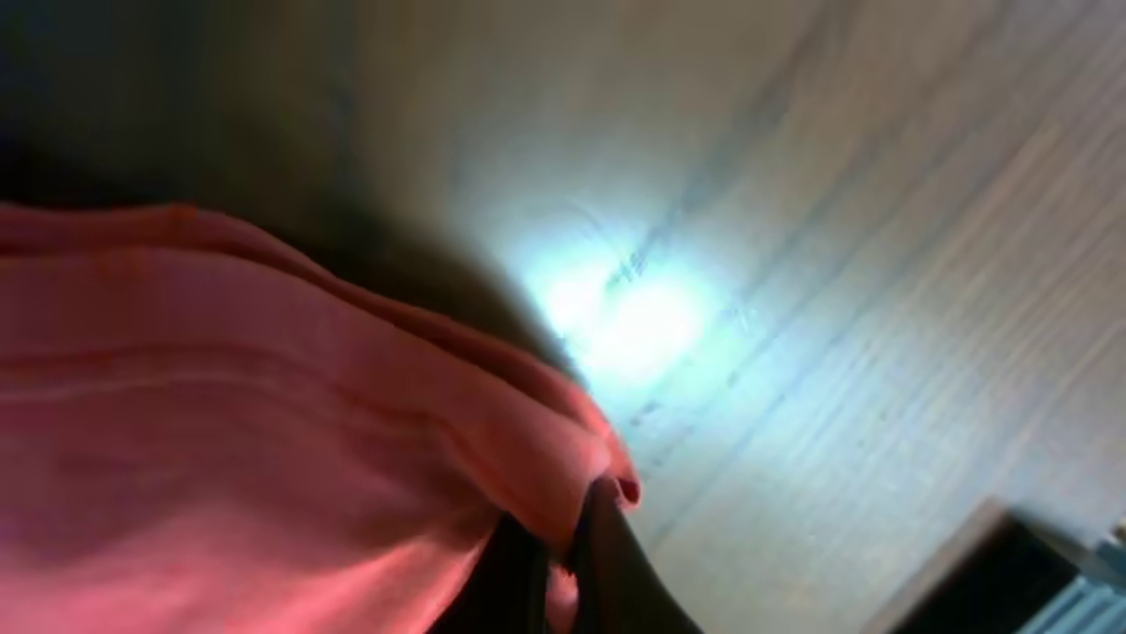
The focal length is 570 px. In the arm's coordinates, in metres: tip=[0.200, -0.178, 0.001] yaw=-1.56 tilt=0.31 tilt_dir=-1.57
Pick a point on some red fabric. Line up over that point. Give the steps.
Red fabric: at (278, 439)
Going straight down, the gripper lands at: (532, 466)
Error right in the picture ≈ -0.041 m
Error up in the picture ≈ 0.017 m
Picture right, in the arm's axes = (cos(yaw), sin(yaw)) = (cos(-1.56), sin(-1.56)) = (0.011, -1.000)
Picture up, in the arm's axes = (-sin(yaw), cos(yaw)) = (1.000, 0.011)
Move = error right · picture right + error up · picture up = -0.041 · (0.011, -1.000) + 0.017 · (1.000, 0.011) = (0.017, 0.041) m
New position = tip + move = (0.200, -0.178) + (0.017, 0.041) = (0.217, -0.137) m
Length of the move = √(0.017² + 0.041²) = 0.044 m
Lined up to begin with (within 0.02 m)? 0.044 ≥ 0.02, so no
